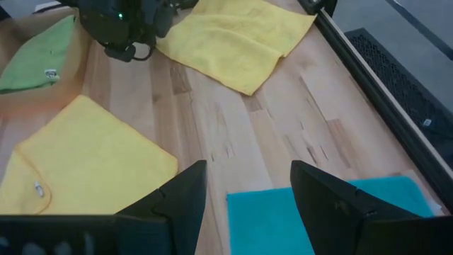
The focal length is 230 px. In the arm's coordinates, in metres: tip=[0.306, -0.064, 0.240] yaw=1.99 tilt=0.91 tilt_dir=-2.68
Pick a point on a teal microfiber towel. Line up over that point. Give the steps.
Teal microfiber towel: pixel (267, 232)
Spot straight below the gripper: (244, 236)
Error right in the picture: about 0.032 m
Error up in the picture: about 0.004 m
Picture right, in the arm's axes = (cos(yaw), sin(yaw)) = (cos(1.99), sin(1.99)) = (-0.407, 0.913)
Picture up, in the arm's axes = (-sin(yaw), cos(yaw)) = (-0.913, -0.407)
Move = error right * picture right + error up * picture up = 0.032 * (-0.407, 0.913) + 0.004 * (-0.913, -0.407) = (-0.017, 0.028) m
Target = tip + move = (0.306, -0.064) + (-0.017, 0.028) = (0.289, -0.036) m
Length of the move = sqrt((-0.017)^2 + 0.028^2) = 0.033 m
Lined up before moving (within 0.02 m)? 0.033 >= 0.02, so no
